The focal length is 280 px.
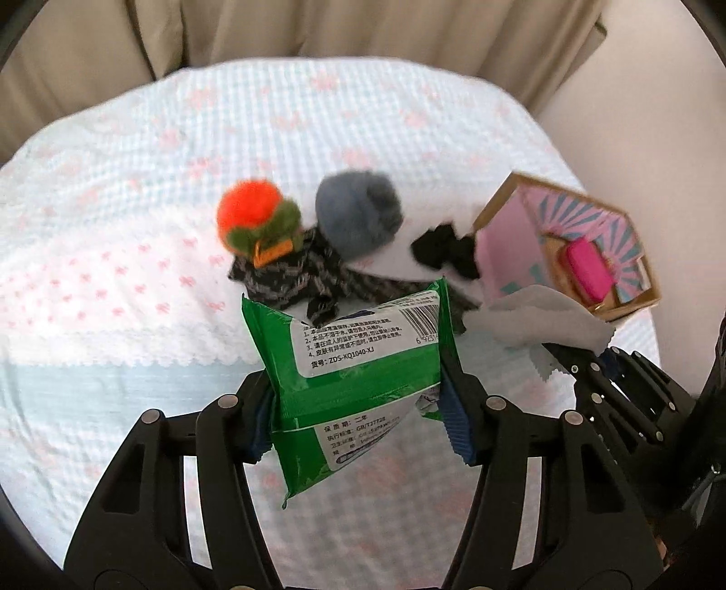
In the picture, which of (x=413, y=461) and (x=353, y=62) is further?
(x=353, y=62)

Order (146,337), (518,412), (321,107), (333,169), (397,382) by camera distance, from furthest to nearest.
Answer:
(321,107)
(333,169)
(146,337)
(397,382)
(518,412)

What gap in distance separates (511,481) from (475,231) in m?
0.333

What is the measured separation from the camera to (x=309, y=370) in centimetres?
8.6

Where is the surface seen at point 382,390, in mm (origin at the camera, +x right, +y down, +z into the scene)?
(7, 36, 88)

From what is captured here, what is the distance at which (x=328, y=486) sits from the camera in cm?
19.0

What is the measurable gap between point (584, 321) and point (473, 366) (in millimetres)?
146

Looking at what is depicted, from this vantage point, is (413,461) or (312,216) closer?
(413,461)

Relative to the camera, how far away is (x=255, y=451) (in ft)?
0.209

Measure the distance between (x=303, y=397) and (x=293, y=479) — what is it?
33mm

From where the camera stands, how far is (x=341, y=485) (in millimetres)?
193

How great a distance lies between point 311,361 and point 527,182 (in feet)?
0.971

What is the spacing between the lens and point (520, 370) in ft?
0.892

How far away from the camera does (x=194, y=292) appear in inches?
9.18

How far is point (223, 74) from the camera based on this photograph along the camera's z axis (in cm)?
32.3

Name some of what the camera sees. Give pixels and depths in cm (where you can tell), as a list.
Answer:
- green wipes packet (358,358): 9.1 cm
- bedspread (113,272)
- cloth (535,322): 15.5 cm

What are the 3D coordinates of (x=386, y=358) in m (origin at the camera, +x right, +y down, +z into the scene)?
(0.008, 0.026, 0.093)

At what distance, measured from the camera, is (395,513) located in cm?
18.8
